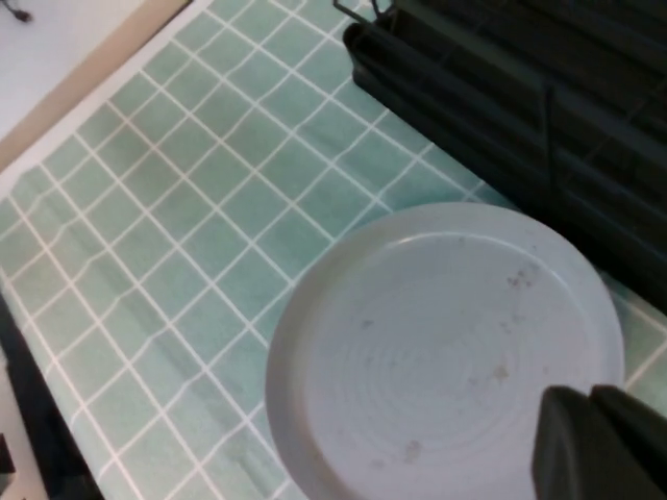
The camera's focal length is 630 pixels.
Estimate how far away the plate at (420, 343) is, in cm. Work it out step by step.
Real size ≈ 19.0 cm
Edges: (270, 351), (622, 351)
Apparent size = 622 − 270 = 352 px
Distance = focal length × real size ÷ apparent size = 630 × 19.0 ÷ 352 = 34.0 cm
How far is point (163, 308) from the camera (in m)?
0.434
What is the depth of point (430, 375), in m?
0.352
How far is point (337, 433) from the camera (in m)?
0.356
